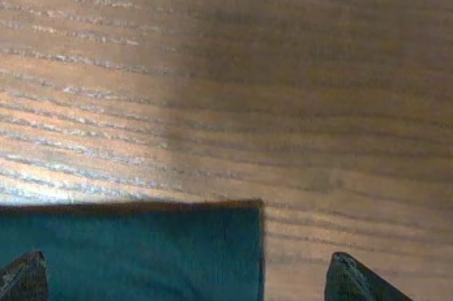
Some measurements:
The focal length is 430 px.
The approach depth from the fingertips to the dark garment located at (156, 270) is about 5.5 cm.
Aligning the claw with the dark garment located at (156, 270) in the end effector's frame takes 1.2 cm left and 4.6 cm down.
